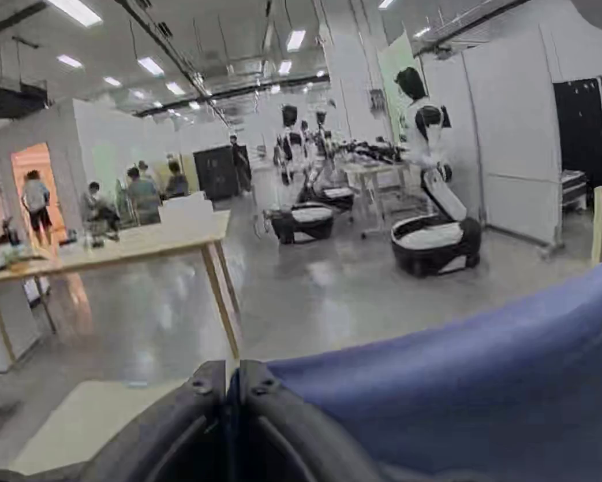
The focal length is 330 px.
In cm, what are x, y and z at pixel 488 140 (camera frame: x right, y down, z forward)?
(188.2, -93.1, 284.8)

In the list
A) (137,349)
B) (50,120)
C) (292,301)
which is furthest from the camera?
(50,120)

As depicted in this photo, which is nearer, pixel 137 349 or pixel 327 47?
pixel 137 349

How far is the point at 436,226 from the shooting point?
2.470 m

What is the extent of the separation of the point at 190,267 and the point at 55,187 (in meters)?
4.390

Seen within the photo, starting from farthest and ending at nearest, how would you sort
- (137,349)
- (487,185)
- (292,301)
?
(487,185) → (292,301) → (137,349)

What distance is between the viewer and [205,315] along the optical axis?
242.0 centimetres

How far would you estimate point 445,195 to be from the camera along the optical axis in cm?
243.0

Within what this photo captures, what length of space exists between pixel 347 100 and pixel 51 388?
18.756ft

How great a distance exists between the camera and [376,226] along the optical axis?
3974 mm

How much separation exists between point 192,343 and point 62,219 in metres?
5.613

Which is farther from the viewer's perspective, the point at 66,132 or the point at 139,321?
the point at 66,132

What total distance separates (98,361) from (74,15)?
4060 mm

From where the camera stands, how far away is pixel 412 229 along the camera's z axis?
2647 mm

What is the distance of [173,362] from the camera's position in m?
1.823

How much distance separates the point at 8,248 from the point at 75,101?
491.6cm

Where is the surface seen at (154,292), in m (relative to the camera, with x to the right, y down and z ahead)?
(-1.427, 0.527, 2.999)

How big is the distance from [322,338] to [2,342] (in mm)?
2212

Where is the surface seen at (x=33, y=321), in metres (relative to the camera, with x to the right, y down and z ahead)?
(-2.123, 0.712, 1.999)

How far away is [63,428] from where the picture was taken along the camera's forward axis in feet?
2.282

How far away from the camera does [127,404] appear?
0.835 m

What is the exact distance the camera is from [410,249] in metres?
2.415

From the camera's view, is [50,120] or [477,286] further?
[50,120]
